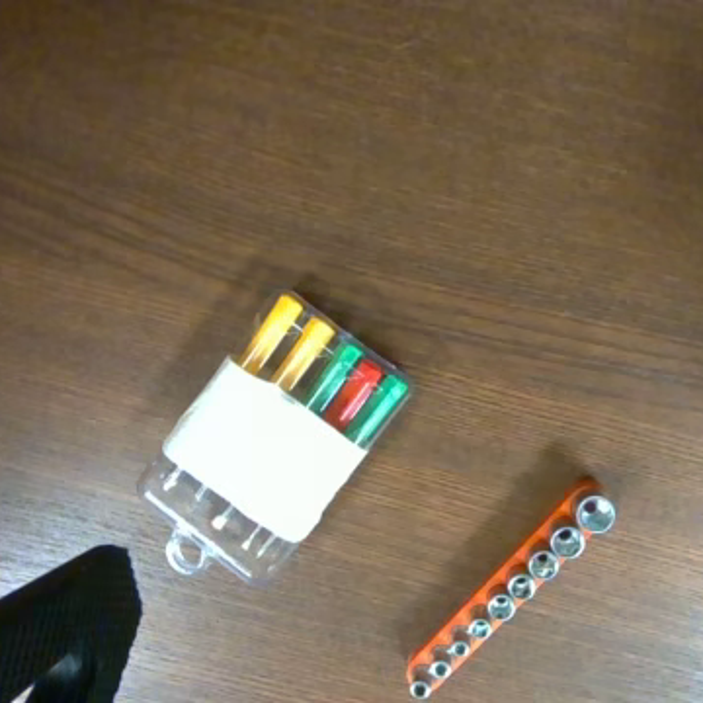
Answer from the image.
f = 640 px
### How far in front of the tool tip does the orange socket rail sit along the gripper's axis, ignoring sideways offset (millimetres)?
119

